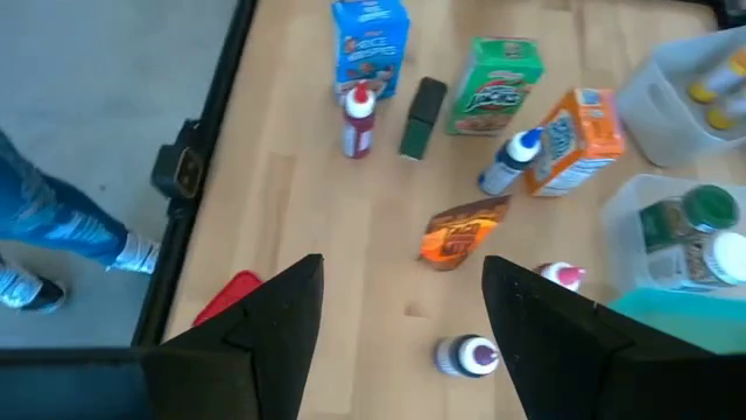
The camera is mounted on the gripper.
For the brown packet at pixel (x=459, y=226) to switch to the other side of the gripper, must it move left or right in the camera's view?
left
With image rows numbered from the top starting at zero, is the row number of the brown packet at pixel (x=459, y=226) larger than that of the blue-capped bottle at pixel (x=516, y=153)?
yes
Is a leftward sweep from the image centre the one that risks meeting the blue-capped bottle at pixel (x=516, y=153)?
no
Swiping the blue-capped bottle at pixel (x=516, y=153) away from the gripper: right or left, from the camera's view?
right
